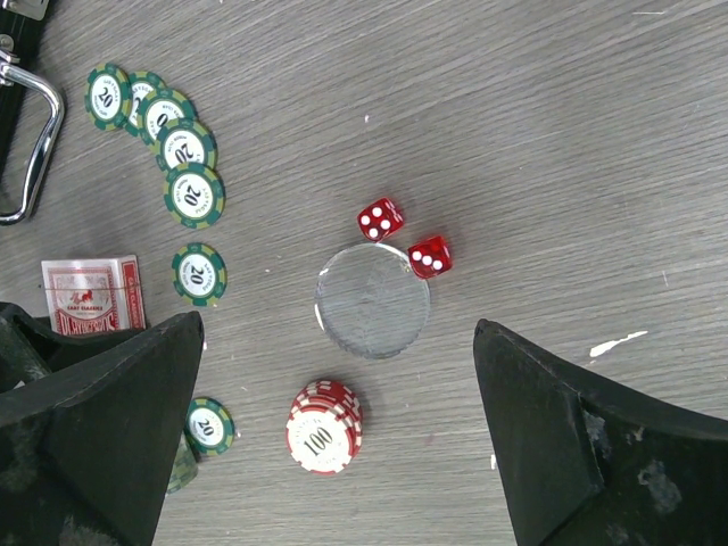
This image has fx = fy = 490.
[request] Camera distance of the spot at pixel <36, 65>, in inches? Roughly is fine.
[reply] Around 12 inches
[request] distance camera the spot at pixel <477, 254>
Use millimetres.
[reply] Around 251 millimetres
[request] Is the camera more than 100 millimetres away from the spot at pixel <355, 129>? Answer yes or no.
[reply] Yes
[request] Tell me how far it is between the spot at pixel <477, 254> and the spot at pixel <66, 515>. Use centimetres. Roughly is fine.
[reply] Around 21 centimetres
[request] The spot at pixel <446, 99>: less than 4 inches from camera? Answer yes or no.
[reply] No
